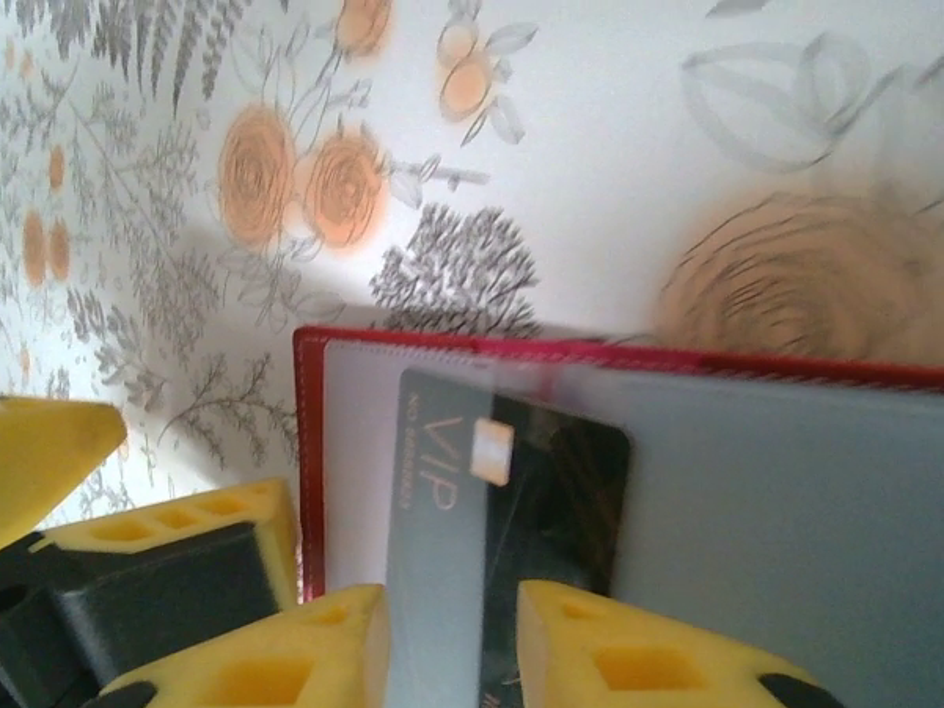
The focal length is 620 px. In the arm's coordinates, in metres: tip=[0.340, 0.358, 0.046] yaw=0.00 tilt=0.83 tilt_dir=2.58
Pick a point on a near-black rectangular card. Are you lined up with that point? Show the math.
Near-black rectangular card: pixel (559, 471)
Going straight down, the gripper lands at: (544, 567)
Offset right in the image ≈ 0.004 m
Offset up in the image ≈ 0.018 m
Image right, in the arm's axes = (cos(yaw), sin(yaw)) = (cos(0.00), sin(0.00)) = (1.000, 0.000)
Image up, in the arm's axes = (-sin(yaw), cos(yaw)) = (0.000, 1.000)
Move = offset right × image right + offset up × image up = 0.004 × (1.000, 0.000) + 0.018 × (0.000, 1.000) = (0.004, 0.018) m
Target = tip + move = (0.340, 0.358) + (0.004, 0.018) = (0.344, 0.376) m
Distance to move = √(0.004² + 0.018²) = 0.018 m
Lined up (within 0.02 m)? 0.018 < 0.02, so yes
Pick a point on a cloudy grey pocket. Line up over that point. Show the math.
Cloudy grey pocket: pixel (787, 534)
Going straight down, the gripper lands at: (544, 567)
Offset right in the image ≈ 0.040 m
Offset up in the image ≈ 0.014 m
Image right, in the arm's axes = (cos(yaw), sin(yaw)) = (cos(0.00), sin(0.00)) = (1.000, 0.000)
Image up, in the arm's axes = (-sin(yaw), cos(yaw)) = (0.000, 1.000)
Move = offset right × image right + offset up × image up = 0.040 × (1.000, 0.000) + 0.014 × (0.000, 1.000) = (0.040, 0.014) m
Target = tip + move = (0.340, 0.358) + (0.040, 0.014) = (0.380, 0.372) m
Distance to move = √(0.040² + 0.014²) = 0.042 m
Lined up to begin with (within 0.02 m)? 0.042 ≥ 0.02, so no
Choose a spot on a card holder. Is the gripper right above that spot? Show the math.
Card holder: pixel (310, 471)
Going straight down, the gripper lands at: (544, 567)
Offset right in the image ≈ -0.075 m
Offset up in the image ≈ 0.009 m
Image right, in the arm's axes = (cos(yaw), sin(yaw)) = (cos(0.00), sin(0.00)) = (1.000, 0.000)
Image up, in the arm's axes = (-sin(yaw), cos(yaw)) = (0.000, 1.000)
Move = offset right × image right + offset up × image up = -0.075 × (1.000, 0.000) + 0.009 × (0.000, 1.000) = (-0.075, 0.009) m
Target = tip + move = (0.340, 0.358) + (-0.075, 0.009) = (0.265, 0.367) m
Distance to move = √((-0.075)² + 0.009²) = 0.076 m
Lined up (within 0.02 m)? 0.076 ≥ 0.02, so no
